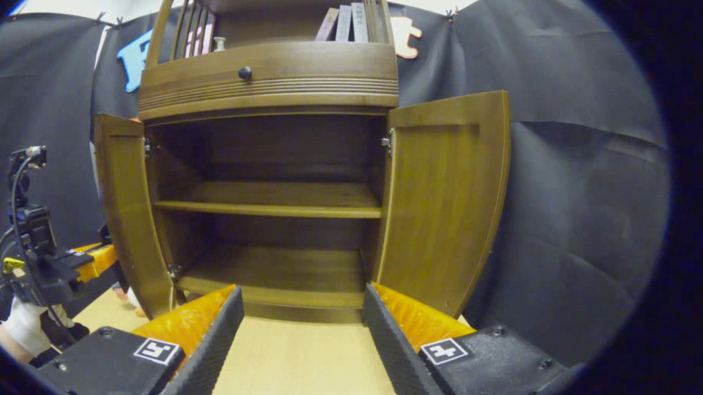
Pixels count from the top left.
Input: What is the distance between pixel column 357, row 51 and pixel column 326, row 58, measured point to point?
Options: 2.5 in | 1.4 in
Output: 2.5 in
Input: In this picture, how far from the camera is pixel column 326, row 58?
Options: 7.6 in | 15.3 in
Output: 15.3 in
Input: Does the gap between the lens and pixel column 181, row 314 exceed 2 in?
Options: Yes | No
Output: Yes
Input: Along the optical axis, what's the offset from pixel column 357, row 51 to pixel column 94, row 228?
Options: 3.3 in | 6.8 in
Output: 6.8 in
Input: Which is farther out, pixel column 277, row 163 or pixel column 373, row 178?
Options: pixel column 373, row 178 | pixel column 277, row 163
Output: pixel column 277, row 163
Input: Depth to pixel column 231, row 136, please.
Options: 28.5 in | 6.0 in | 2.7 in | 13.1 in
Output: 28.5 in
